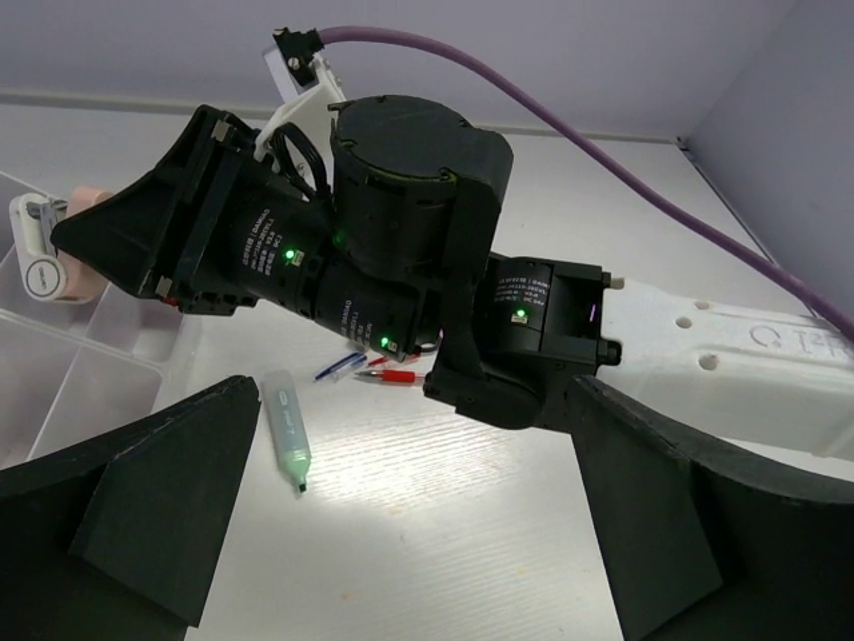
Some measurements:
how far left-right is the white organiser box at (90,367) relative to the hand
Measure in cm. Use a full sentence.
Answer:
With respect to the gripper tips, the lateral displacement of the white organiser box at (90,367) is 20.3 cm left.
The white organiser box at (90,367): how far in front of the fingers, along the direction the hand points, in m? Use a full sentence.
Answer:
Moving straight along its axis, the tool tip reaches the level of the white organiser box at (90,367) after 0.100 m.
